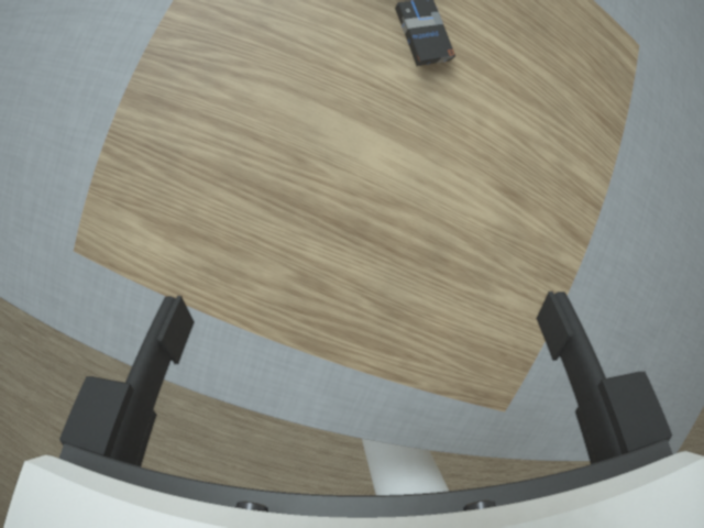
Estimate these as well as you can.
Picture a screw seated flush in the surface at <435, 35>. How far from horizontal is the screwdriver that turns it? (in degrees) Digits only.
90
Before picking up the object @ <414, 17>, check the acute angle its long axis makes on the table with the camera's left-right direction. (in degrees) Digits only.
73
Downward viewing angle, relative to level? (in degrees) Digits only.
77
